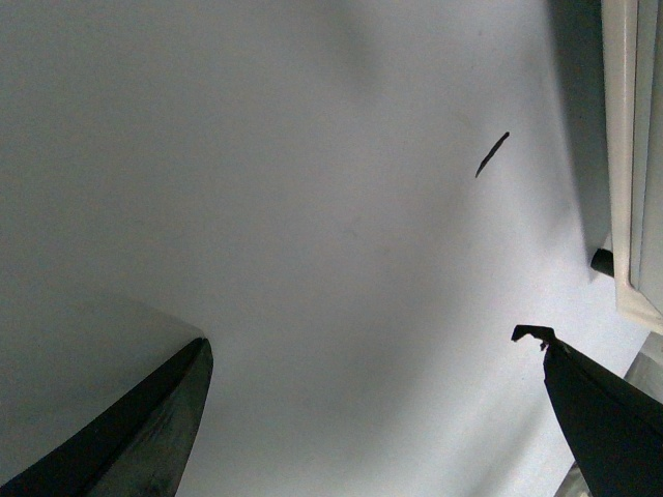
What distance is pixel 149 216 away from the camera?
0.269 feet

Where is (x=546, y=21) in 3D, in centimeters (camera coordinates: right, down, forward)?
(7.9, -8.6, 15.0)

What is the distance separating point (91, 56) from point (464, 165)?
118mm

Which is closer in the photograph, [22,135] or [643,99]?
[22,135]

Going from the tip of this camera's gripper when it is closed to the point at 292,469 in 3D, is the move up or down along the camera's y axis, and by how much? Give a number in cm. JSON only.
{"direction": "down", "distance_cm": 5.1}

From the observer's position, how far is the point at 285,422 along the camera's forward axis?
12.7 cm

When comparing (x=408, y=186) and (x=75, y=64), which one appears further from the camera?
(x=408, y=186)

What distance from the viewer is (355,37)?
0.097 m

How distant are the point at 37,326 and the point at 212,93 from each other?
5.5 centimetres

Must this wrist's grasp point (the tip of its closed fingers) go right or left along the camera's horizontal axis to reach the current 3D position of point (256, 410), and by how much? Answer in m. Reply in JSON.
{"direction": "left", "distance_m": 0.030}

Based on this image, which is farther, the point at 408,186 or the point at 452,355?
the point at 452,355

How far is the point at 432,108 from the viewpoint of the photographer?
0.409 feet

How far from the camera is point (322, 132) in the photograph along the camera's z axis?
10.0cm

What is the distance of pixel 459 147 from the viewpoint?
14.1 cm

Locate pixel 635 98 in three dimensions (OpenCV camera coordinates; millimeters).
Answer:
(117, -60, 158)

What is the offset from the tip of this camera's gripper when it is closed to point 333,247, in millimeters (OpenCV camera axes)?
(-8, -23, 15)

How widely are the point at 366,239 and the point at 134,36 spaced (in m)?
0.078

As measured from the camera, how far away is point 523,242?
0.688 ft

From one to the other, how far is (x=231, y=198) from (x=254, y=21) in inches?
1.41

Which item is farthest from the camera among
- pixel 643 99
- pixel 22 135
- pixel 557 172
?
pixel 557 172

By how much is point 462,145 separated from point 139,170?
0.106m

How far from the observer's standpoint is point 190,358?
0.084 m

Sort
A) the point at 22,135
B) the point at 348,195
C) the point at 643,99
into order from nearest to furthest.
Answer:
the point at 22,135 → the point at 348,195 → the point at 643,99

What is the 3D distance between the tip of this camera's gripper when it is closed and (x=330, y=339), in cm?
2.9

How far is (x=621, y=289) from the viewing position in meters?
0.268

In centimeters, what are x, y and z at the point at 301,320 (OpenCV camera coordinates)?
(-0.8, 1.9, 11.8)

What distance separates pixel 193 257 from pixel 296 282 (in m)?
0.031
